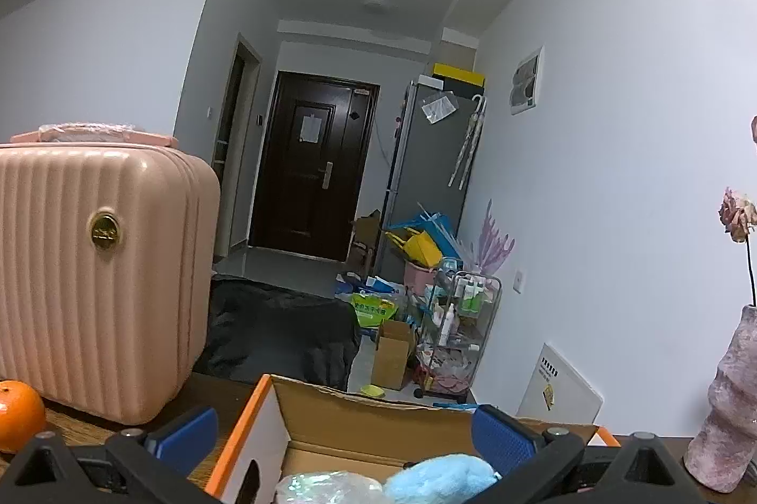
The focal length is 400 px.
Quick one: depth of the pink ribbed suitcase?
Around 9.6 inches.

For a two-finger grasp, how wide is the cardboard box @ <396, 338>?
Roughly 6.6 inches.

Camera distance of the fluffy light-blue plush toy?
8.6 inches, roughly.

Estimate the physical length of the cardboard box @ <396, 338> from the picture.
Maybe 14.3 inches.

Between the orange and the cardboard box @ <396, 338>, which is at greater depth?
Farther: the cardboard box

